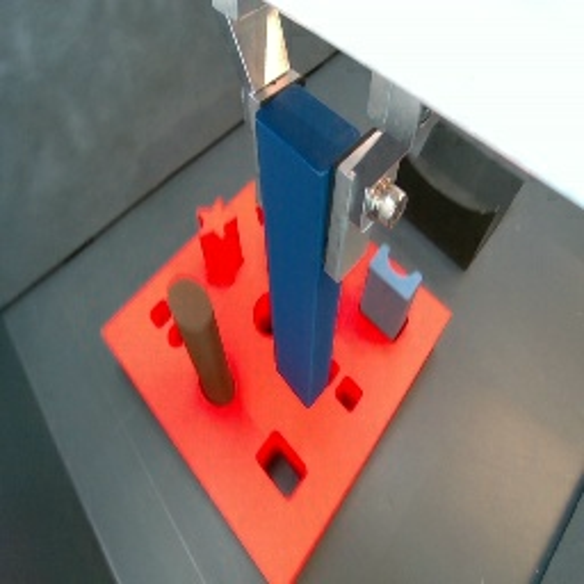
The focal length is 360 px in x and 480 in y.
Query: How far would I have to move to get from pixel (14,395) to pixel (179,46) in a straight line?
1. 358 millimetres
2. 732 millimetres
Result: 1. 358 millimetres
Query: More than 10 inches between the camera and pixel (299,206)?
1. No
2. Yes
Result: 1. No
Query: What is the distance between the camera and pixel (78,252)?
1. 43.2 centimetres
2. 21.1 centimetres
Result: 1. 43.2 centimetres
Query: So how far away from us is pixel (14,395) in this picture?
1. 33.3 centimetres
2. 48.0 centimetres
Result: 1. 33.3 centimetres
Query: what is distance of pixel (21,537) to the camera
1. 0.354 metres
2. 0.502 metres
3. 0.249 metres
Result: 3. 0.249 metres
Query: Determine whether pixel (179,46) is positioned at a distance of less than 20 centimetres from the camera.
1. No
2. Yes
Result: 1. No
